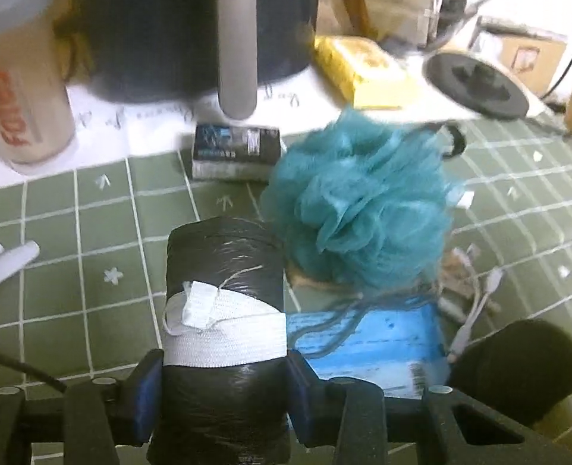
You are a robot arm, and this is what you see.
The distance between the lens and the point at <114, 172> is 14.3 inches.
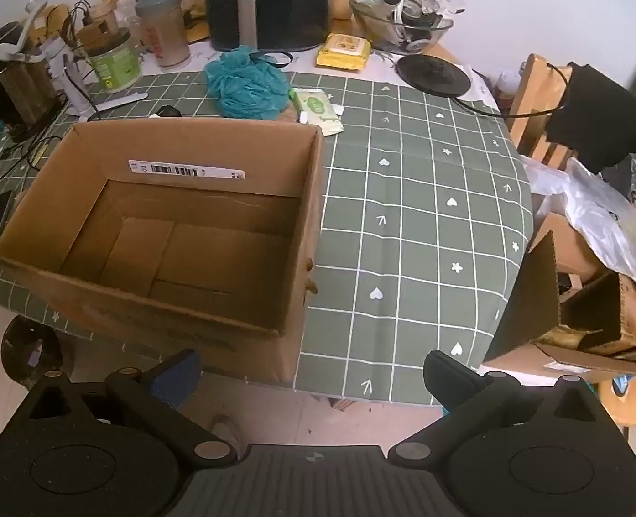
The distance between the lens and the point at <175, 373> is 4.0 inches.
